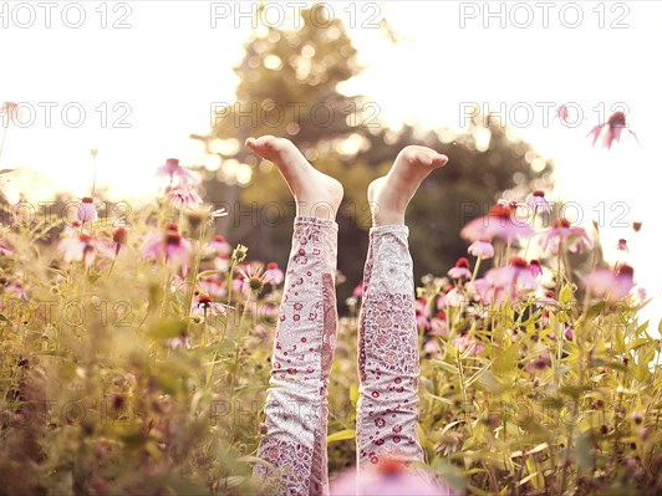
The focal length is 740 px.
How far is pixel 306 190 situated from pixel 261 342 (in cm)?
117

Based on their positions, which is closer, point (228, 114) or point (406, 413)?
point (406, 413)

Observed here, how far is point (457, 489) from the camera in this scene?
34.7 inches

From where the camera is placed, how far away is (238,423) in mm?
1745

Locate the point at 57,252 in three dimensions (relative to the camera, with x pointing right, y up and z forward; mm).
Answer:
(-579, -11, 1580)

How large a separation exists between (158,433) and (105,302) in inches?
11.3

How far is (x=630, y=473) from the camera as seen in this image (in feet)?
3.61

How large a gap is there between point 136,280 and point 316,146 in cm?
938

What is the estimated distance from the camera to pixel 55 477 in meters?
0.99

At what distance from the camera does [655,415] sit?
1459 mm

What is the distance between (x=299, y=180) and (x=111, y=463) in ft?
2.68

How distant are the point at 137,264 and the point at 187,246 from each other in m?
1.00

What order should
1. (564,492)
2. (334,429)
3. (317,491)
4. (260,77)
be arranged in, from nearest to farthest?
1. (564,492)
2. (317,491)
3. (334,429)
4. (260,77)

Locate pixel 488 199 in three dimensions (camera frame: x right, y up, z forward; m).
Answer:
(2.56, 0.79, 12.08)

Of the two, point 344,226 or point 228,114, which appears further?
point 344,226

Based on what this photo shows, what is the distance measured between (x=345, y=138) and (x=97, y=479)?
34.9 feet

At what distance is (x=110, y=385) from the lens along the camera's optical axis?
1.26 m

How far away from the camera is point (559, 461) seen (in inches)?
52.9

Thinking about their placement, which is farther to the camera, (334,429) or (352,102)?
(352,102)

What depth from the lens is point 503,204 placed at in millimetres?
1706

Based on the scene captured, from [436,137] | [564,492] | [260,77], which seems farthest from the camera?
[436,137]

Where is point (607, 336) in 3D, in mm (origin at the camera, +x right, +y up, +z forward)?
(585, -187, 1571)

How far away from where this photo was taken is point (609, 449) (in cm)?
140
